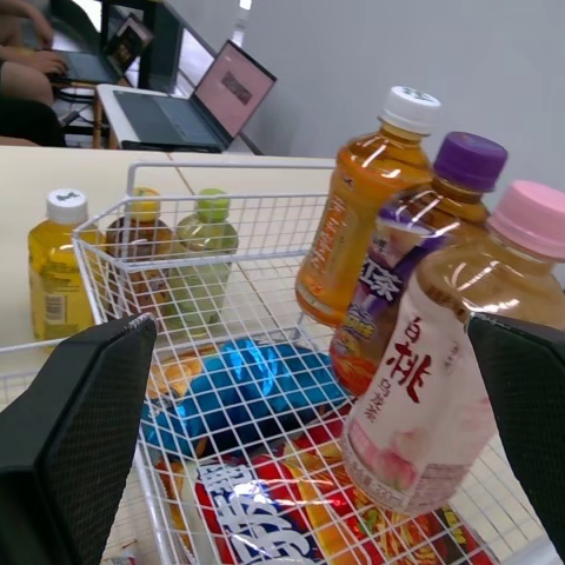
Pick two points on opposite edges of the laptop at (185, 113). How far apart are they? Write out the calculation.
Physical size ≈ 35.2 cm
Endpoints: (137, 136), (272, 74)
Size in pixels = √((272 − 137)² + (136 − 74)²) = 149 px
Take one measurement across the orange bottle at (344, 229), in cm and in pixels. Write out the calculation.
Physical size ≈ 16.2 cm
Endpoints: (299, 302), (428, 96)
Size in pixels = √((428 − 299)² + (302 − 96)²) = 243 px
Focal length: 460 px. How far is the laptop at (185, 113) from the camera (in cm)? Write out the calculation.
Distance from the camera = focal length × physical size / size in pixels = 460 × 35.2 / 149 = 108.7 cm
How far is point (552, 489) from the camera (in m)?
0.07
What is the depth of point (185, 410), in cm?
31.6
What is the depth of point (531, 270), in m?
0.18
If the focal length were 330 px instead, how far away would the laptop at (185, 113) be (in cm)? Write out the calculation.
Distance from the camera = focal length × physical size / size in pixels = 330 × 35.2 / 149 = 78.0 cm
